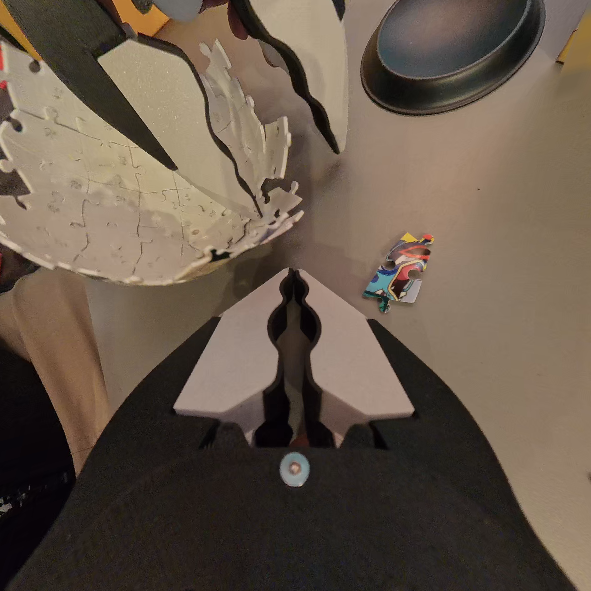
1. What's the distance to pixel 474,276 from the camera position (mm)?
Its depth is about 122 mm.
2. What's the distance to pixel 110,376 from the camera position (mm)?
Its depth is about 195 mm.
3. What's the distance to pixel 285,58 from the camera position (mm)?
Its depth is about 110 mm.
